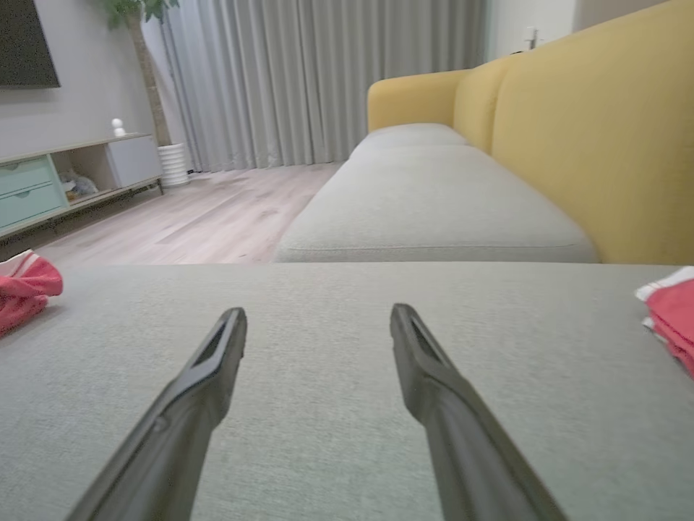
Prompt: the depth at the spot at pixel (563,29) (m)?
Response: 1.6 m

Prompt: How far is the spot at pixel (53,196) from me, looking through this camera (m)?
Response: 2.0 m

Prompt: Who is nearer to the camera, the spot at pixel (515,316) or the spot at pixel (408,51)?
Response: the spot at pixel (515,316)

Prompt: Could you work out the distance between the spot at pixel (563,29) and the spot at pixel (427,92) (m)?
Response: 1.1 m

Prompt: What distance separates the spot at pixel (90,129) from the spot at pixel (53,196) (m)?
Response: 0.9 m

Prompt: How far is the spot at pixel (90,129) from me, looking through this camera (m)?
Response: 2.6 m

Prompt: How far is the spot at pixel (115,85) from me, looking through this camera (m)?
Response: 2.9 m

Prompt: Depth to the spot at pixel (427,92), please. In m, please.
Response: 2.6 m

